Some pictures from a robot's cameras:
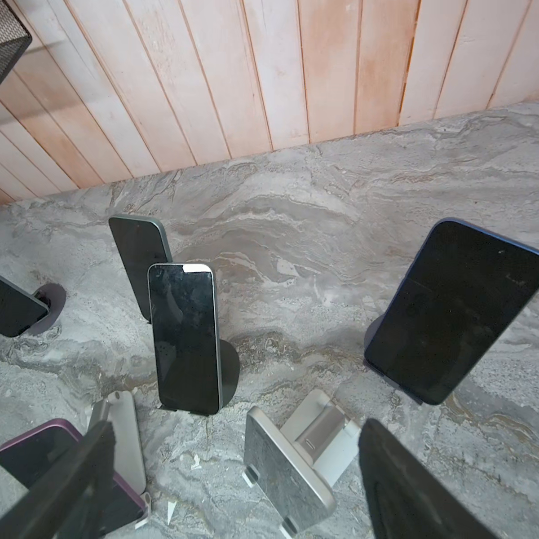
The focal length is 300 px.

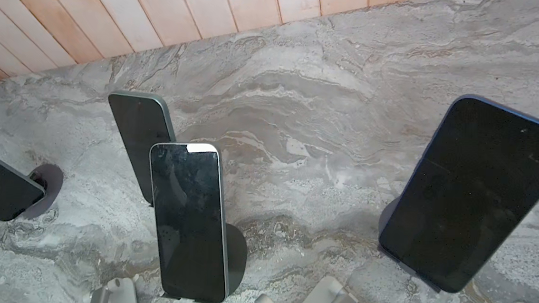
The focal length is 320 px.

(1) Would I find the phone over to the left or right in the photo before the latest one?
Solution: right
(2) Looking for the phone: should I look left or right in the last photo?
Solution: right
